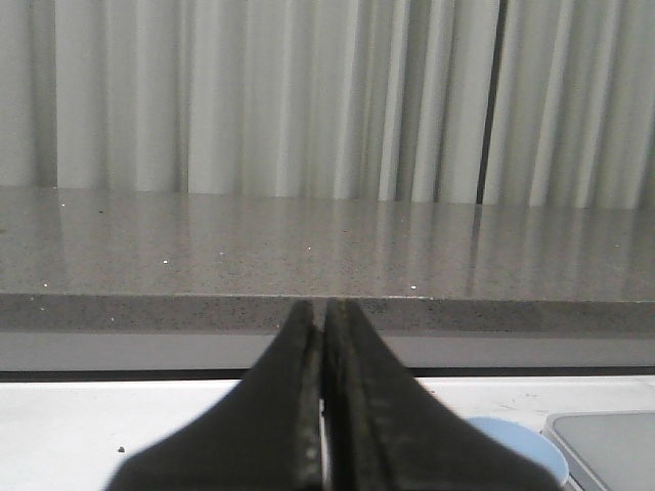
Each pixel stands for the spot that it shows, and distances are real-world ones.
Pixel (456, 82) and pixel (284, 165) are 43.3 centimetres apart.
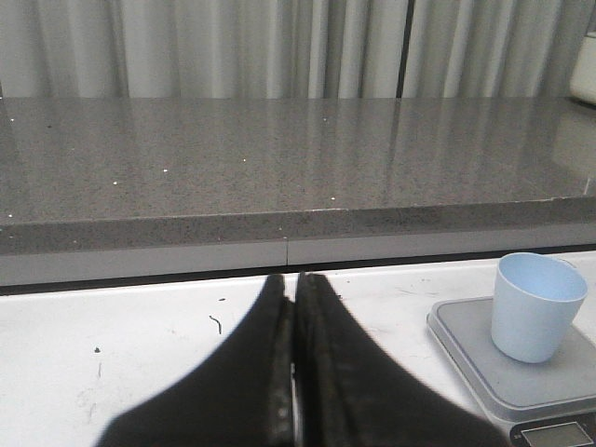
Pixel (568, 218) and pixel (76, 243) are 66.0 centimetres apart.
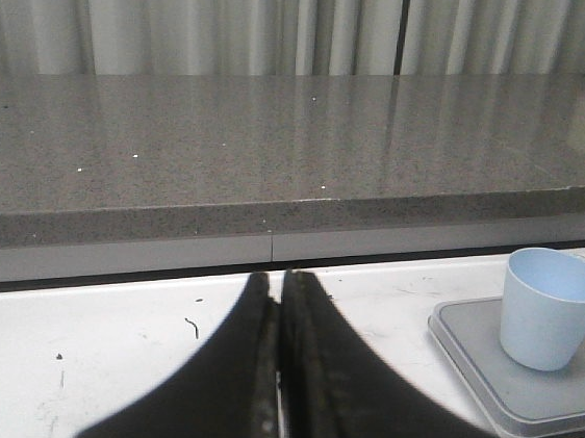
Pixel (371, 181) and pixel (112, 155) are 34.4 centimetres apart.
